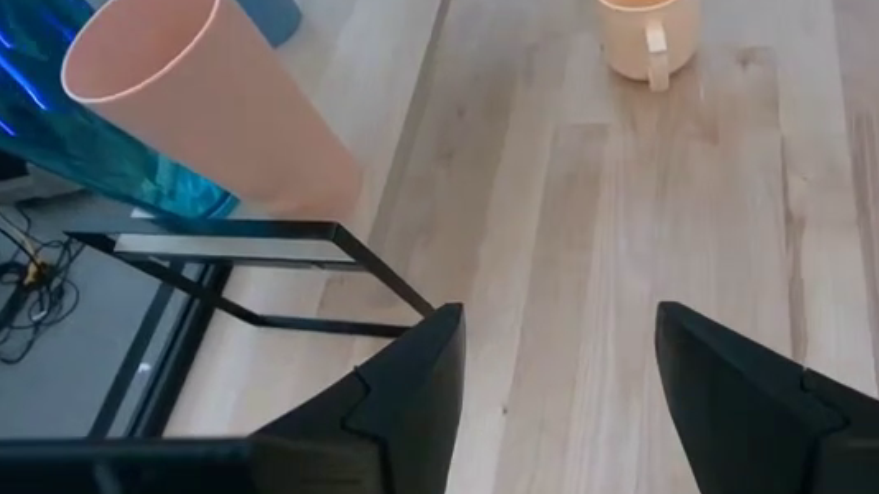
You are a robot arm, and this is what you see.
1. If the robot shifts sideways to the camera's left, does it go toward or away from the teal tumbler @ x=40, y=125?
toward
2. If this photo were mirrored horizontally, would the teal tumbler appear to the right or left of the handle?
right
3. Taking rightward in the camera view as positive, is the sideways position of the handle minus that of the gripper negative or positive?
positive
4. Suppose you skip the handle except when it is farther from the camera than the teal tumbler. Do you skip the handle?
no
